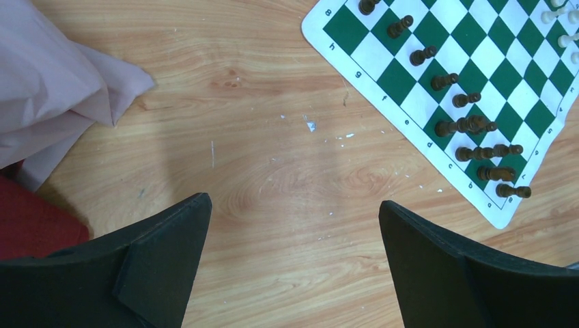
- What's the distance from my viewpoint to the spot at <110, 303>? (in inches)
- 2.8 in
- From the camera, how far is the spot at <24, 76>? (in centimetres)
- 13.4 cm
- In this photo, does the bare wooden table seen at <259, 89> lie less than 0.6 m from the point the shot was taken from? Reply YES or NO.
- YES
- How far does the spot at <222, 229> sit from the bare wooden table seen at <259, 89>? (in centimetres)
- 12.8 cm
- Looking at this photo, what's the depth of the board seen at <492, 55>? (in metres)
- 0.351 m
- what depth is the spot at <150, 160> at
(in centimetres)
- 23.8 cm
